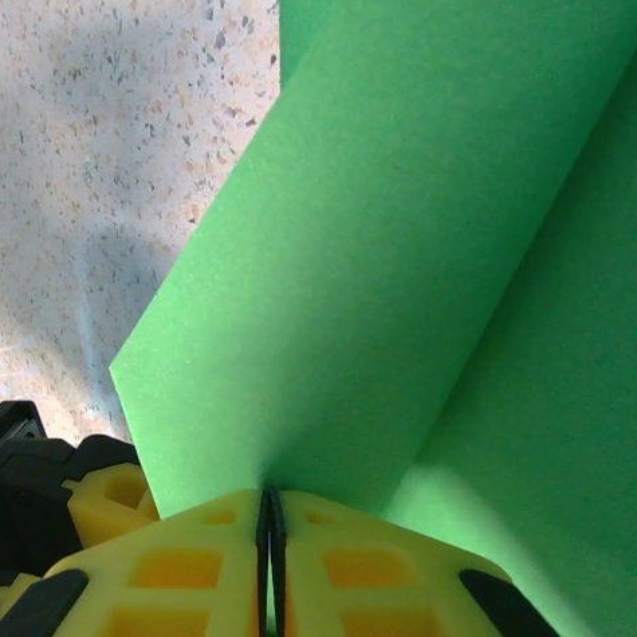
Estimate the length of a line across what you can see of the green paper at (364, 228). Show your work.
Physical size ≈ 4.2 cm
Edges: (242, 161), (497, 302)
Size in the image = √((497 - 242)² + (302 - 161)²) = 291 px
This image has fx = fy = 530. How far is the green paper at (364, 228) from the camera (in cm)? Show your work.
Depth = focal length × physical size / size in the image = 530 × 4.2 / 291 = 7.6 cm
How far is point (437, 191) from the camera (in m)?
0.066
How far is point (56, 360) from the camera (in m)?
0.249
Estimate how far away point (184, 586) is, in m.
0.070
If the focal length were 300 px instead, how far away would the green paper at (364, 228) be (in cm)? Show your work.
Depth = focal length × physical size / size in the image = 300 × 4.2 / 291 = 4.3 cm
